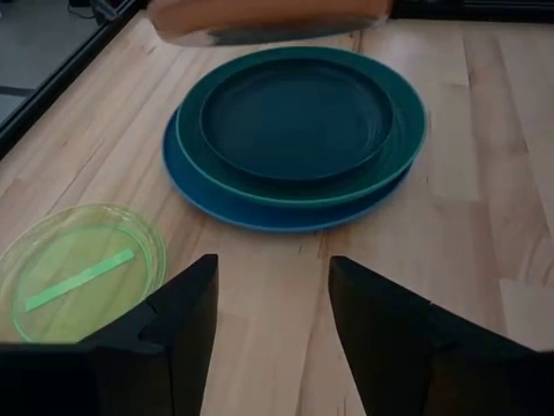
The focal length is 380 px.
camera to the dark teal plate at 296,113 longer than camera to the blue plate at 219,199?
Yes.
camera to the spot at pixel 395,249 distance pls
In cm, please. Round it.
34 cm.
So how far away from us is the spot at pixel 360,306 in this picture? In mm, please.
86 mm.
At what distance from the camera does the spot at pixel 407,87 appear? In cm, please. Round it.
41 cm.
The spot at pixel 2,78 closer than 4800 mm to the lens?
Yes.
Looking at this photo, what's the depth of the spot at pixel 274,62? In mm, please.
448 mm.
